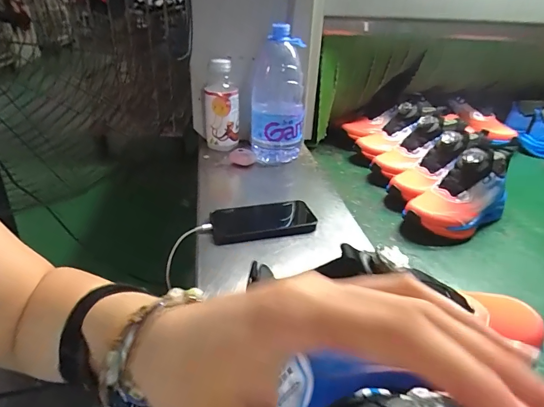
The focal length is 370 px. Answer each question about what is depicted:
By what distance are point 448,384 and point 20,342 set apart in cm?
27.4

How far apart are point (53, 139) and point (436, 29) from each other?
2.750ft

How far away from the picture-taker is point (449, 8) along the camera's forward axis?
75.5 centimetres

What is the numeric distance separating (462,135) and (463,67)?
0.316m

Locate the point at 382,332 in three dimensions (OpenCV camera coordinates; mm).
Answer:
(34, 40, 116)

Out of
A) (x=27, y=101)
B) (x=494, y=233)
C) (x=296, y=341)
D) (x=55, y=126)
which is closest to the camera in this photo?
(x=296, y=341)

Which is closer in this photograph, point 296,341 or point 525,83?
point 296,341

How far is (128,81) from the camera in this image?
7.808ft

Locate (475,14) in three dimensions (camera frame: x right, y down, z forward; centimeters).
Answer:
(41.3, -38.4, 75.9)

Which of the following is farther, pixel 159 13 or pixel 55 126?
pixel 159 13

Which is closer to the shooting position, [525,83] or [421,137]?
[421,137]

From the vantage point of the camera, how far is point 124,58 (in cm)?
228.4

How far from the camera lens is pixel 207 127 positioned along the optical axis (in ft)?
2.525

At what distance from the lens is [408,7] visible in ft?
2.515

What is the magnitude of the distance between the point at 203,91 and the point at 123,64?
1861mm

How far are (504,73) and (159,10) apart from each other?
5.761ft

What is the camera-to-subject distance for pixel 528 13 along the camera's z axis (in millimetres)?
745

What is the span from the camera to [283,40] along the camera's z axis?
675 mm

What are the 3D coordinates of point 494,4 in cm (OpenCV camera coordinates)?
(44.1, -39.5, 74.0)

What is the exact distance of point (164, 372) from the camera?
14.5 cm

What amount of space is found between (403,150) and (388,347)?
0.702 meters

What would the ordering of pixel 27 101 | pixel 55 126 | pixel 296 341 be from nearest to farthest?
pixel 296 341
pixel 27 101
pixel 55 126

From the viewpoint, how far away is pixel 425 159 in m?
0.676
